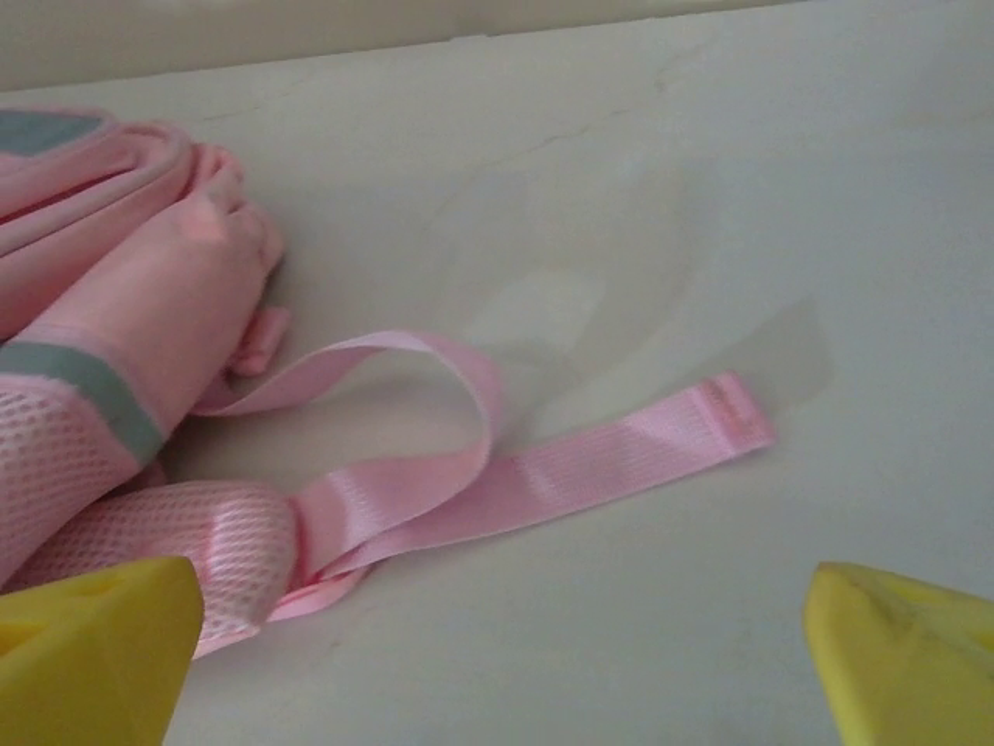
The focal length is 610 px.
which way to nudge the arm for the pink backpack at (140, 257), left or right
A: left
B: right
=> A: left
Looking at the wrist camera feed, what's the up/down separation between the pink backpack and the gripper's pointing line?
A: 2 cm down
B: 2 cm up
=> B: 2 cm up
How much does the wrist need to advance for the fingertips to be even with the pink backpack?
A: 18 cm
B: 30 cm
C: 10 cm
=> C: 10 cm
